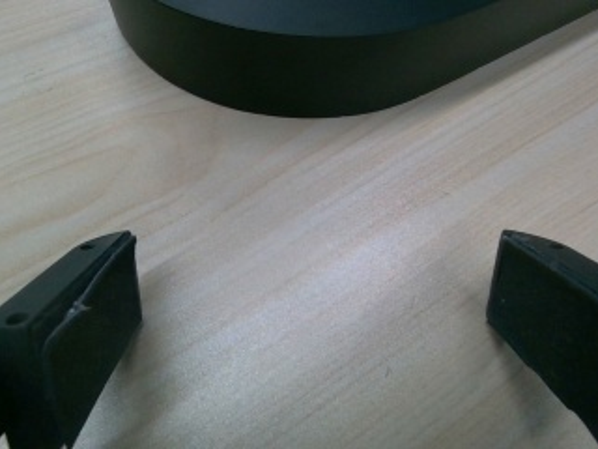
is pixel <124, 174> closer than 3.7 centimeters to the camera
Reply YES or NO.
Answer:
NO.
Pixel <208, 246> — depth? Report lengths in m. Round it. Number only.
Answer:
0.07
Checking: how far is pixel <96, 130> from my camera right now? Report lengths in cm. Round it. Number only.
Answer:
7
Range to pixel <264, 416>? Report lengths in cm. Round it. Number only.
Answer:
6
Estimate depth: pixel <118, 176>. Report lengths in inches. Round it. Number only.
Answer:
3
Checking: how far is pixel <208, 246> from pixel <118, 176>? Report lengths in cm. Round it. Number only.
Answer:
2
